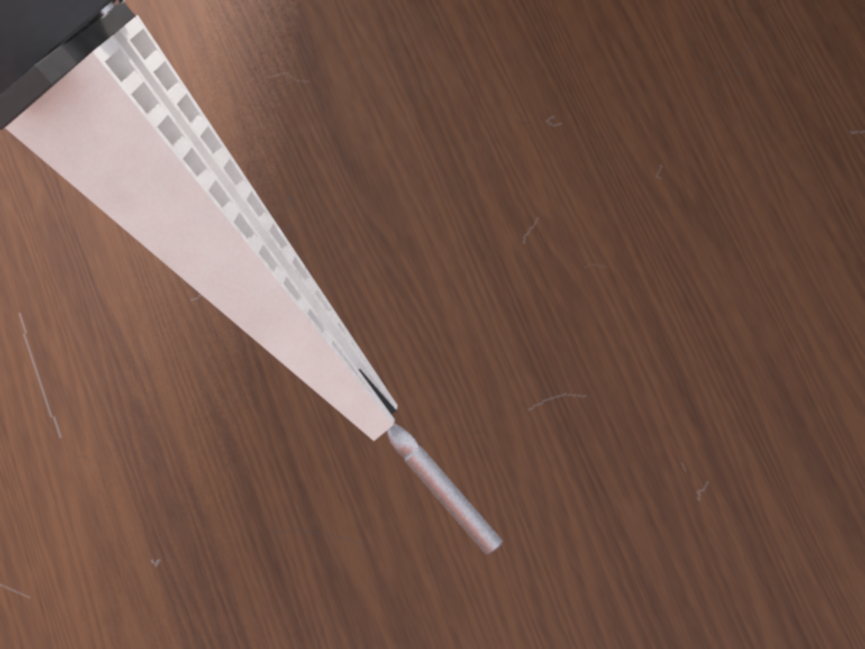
1. In the actual world, the point at <615, 206> is how far from the point at <452, 533>?
around 13.9cm
2. Kindly provide the distance between the point at <751, 68> and the point at <181, 234>.
around 37.9cm
3. What is the true 3D distance from the point at <16, 31> to the point at <45, 124>?
around 2.3cm
4. how about the point at <452, 533>, is it farther than 200cm from the camera
no
5. What is the distance between the camera and the point at <678, 391>?
around 91.5cm
6. Which lies at a shorter distance from the camera: the point at <615, 206> or the point at <181, 234>?
the point at <181, 234>
7. Is the gap between the camera and the point at <45, 124> smaller than 30cm?
no
